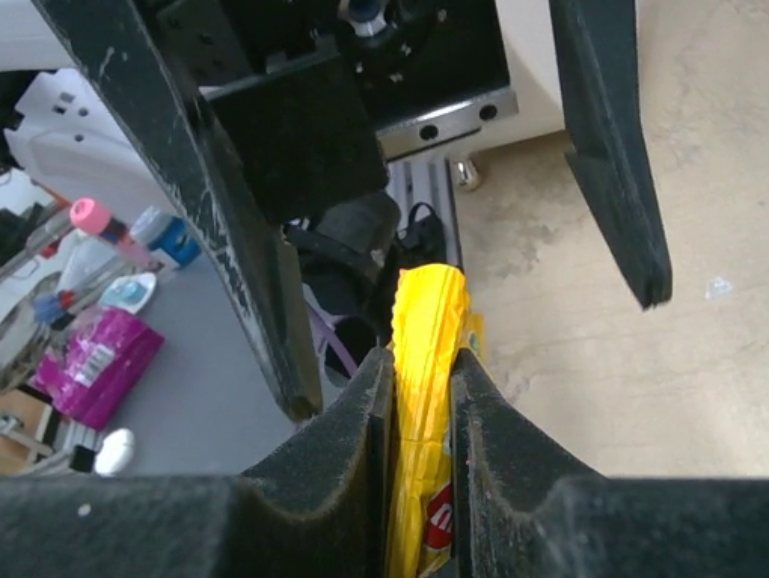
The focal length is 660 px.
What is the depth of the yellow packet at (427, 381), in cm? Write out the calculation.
Physical span ≈ 6.0 cm
Opposite edges: (419, 577), (433, 265)
Apparent span = √((433 - 419)² + (577 - 265)²) = 312 px
Distance from the camera = focal length · physical span / apparent span = 660 · 6.0 / 312 = 12.7 cm
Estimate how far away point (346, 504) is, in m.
0.063
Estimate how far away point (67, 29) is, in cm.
14.8
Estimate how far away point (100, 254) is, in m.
1.236
